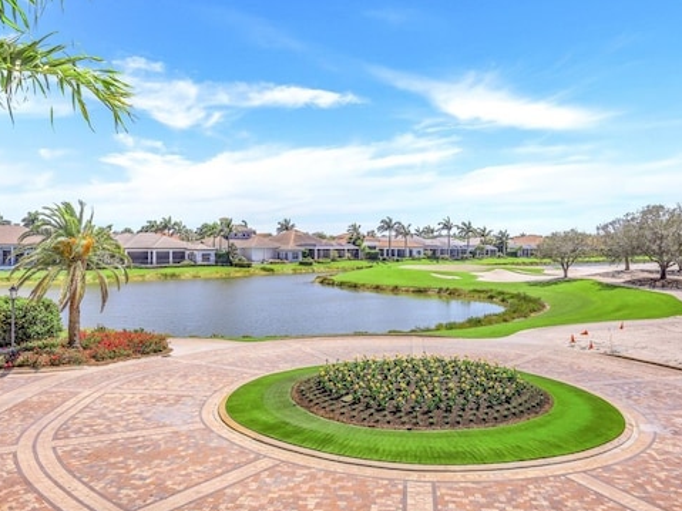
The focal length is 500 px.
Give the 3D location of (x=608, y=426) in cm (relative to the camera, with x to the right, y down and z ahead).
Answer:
(709, 452, 1328)

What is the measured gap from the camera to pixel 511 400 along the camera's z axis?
14389 millimetres

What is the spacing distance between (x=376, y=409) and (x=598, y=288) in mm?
42694

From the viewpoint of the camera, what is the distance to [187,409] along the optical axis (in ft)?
48.6

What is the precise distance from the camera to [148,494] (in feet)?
31.9

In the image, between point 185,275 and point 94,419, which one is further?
point 185,275

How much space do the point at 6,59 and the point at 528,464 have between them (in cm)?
1246

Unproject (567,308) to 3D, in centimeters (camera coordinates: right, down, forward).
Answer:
(1896, 440, 4181)

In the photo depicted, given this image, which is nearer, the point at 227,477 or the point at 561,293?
the point at 227,477

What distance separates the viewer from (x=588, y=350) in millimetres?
23393

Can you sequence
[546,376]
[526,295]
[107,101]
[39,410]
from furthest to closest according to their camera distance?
[526,295]
[546,376]
[39,410]
[107,101]

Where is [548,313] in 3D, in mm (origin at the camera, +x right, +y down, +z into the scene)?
(16662, 4670, 40042)

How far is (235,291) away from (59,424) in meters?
47.0

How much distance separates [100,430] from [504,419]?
1056cm

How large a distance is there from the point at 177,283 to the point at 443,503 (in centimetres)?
6460

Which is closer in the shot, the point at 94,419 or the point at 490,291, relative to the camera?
the point at 94,419

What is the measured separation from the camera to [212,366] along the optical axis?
20.3 meters

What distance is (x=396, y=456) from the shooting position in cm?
1130

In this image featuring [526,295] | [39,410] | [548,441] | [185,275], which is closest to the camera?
[548,441]

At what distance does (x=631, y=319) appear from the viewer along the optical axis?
33.2 m

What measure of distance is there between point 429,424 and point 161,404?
7915 mm

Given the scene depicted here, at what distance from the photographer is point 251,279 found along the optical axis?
7708cm

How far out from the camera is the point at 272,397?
51.7ft
